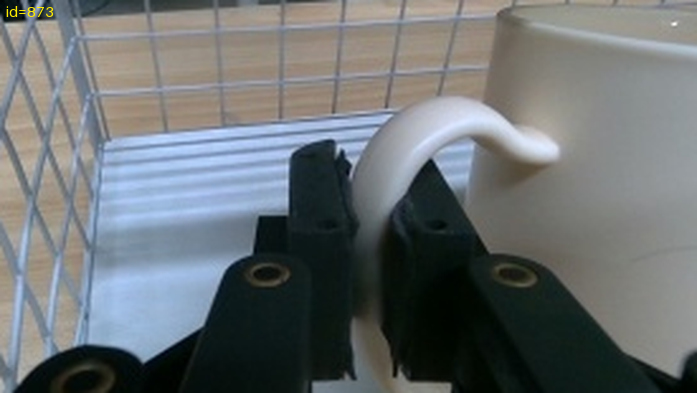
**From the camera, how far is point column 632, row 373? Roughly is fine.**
Approximately 6 cm

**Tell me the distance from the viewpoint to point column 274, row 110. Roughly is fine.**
Approximately 27 cm

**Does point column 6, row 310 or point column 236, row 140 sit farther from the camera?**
Point column 236, row 140

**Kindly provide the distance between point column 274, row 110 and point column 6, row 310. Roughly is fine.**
Approximately 14 cm

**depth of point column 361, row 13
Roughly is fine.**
Approximately 34 cm

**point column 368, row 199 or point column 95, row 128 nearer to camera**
Point column 368, row 199

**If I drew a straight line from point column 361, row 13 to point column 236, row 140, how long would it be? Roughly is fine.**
Approximately 15 cm

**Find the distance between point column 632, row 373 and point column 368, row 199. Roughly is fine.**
Approximately 4 cm

